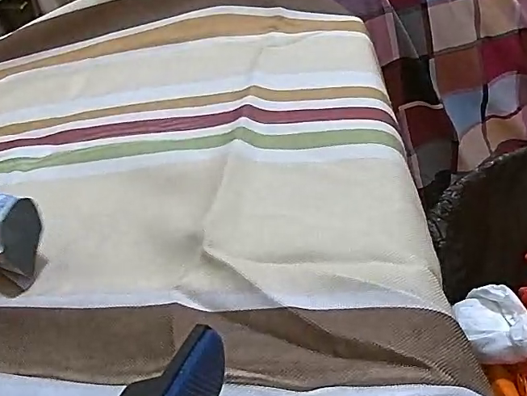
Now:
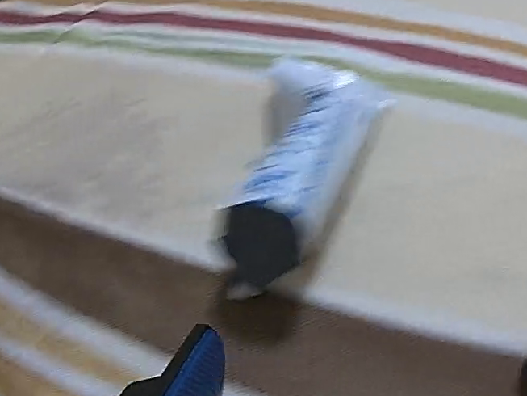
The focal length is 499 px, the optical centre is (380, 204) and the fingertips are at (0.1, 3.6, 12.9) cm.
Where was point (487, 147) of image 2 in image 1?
[86, 187]
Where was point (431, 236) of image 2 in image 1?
[42, 255]
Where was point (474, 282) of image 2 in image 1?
[58, 274]
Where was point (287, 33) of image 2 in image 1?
out of view
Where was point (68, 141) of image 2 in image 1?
out of view
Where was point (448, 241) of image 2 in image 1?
[49, 255]
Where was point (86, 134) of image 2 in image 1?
out of view
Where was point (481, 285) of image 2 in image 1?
[60, 275]
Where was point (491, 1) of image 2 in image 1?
[132, 77]
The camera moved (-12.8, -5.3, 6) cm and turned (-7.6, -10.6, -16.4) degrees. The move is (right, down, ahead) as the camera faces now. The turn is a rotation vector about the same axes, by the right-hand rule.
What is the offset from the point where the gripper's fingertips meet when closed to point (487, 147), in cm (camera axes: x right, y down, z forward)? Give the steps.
In image 1: (86, 187)
Lens distortion: too large to triangulate
Estimated depth ≈ 16.8 cm
Right of the camera = (x - centre x) * depth / focal length = (487 - 380) * 16.8 / 499 = 3.6 cm
Down from the camera = (y - centre y) * depth / focal length = (147 - 204) * 16.8 / 499 = -1.9 cm
From the fingertips = (right, down, depth) - fingertips = (3.6, -1.9, 16.8) - (0.1, 3.6, 12.9) = (3.5, -5.5, 3.9) cm
If I closed now, would that point be between the fingertips? no
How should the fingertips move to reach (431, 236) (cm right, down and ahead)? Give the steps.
In image 1: (42, 255)
Lens distortion: too large to triangulate
Estimated depth ≈ 14.5 cm
Right of the camera = (x - centre x) * depth / focal length = (431 - 380) * 14.5 / 499 = 1.5 cm
Down from the camera = (y - centre y) * depth / focal length = (236 - 204) * 14.5 / 499 = 0.9 cm
From the fingertips = (right, down, depth) - fingertips = (1.5, 0.9, 14.5) - (0.1, 3.6, 12.9) = (1.4, -2.7, 1.6) cm
If I closed now, would that point be between the fingertips? no
